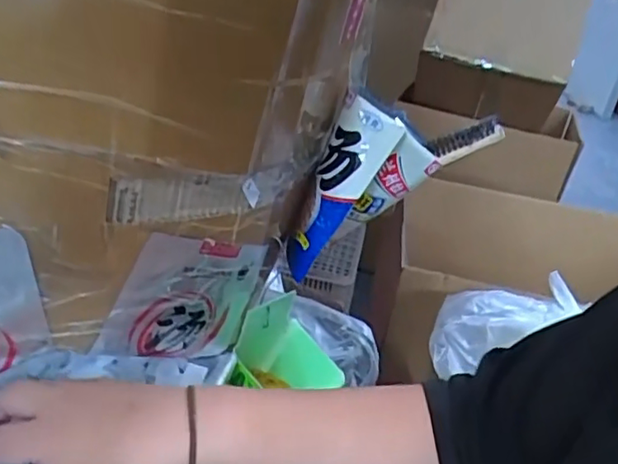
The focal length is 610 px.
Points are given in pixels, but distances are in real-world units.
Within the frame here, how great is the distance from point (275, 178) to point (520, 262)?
96.4cm

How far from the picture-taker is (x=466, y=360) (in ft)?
2.339

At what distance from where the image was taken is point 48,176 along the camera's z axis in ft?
1.199

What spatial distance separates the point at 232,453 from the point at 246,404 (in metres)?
0.033

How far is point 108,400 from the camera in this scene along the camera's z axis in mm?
394

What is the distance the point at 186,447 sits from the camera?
14.95 inches

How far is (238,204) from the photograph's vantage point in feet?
1.489

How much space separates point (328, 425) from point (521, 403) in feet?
0.394

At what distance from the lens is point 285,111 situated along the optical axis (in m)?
0.455

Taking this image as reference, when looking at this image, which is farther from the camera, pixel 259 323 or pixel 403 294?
pixel 403 294

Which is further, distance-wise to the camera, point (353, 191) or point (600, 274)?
point (600, 274)

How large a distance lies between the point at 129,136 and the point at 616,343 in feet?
0.997

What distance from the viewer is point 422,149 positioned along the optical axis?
1.717 feet

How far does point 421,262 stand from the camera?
4.120 feet

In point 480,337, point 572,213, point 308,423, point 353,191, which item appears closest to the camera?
point 308,423

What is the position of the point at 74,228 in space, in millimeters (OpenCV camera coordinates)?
(-149, -2, 391)

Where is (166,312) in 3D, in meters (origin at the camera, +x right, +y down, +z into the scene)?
(-0.109, 0.061, 0.467)

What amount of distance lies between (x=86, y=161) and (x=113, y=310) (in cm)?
11.8

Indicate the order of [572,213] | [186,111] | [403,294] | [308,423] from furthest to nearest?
[572,213], [403,294], [186,111], [308,423]

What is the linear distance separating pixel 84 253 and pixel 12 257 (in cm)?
4.2

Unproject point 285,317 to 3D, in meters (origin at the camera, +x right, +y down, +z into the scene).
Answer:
(-0.023, 0.085, 0.610)

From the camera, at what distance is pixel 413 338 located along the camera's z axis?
993 mm
